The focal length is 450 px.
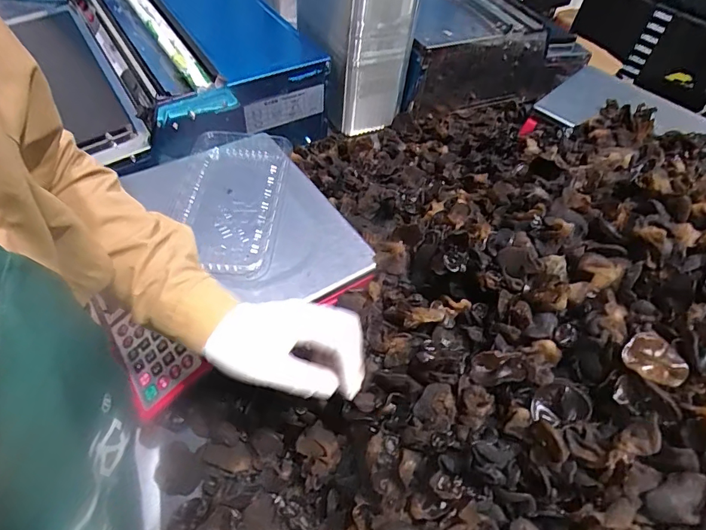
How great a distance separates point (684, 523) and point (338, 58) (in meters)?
0.754

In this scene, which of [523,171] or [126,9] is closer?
[523,171]

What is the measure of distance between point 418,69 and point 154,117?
0.442 meters

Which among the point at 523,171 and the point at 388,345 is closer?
the point at 388,345

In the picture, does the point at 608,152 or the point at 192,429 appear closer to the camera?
the point at 192,429

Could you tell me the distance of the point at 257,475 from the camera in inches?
18.25

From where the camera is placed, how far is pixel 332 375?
14.16 inches

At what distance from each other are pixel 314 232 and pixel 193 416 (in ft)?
0.840

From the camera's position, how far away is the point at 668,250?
0.416 m

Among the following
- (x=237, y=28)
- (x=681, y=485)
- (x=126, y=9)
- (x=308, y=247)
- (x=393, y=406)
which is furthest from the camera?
(x=237, y=28)

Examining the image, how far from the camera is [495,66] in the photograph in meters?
0.888

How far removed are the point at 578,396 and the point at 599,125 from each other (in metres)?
0.583

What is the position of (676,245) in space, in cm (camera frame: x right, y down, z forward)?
(29.2, -1.7, 41.0)

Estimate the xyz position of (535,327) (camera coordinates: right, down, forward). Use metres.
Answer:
(0.166, 0.057, 0.413)

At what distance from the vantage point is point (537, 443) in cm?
34.6

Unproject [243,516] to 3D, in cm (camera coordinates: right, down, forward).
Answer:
(-10.3, 23.7, 42.3)

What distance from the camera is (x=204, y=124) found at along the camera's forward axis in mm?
680

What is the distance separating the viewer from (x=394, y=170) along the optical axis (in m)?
0.734

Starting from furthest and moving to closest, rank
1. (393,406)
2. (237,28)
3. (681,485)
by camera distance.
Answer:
(237,28)
(393,406)
(681,485)

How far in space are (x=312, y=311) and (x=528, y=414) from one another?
19.2 cm

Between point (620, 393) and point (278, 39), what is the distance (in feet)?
2.609

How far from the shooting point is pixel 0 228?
246 millimetres

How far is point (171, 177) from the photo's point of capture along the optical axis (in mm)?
590
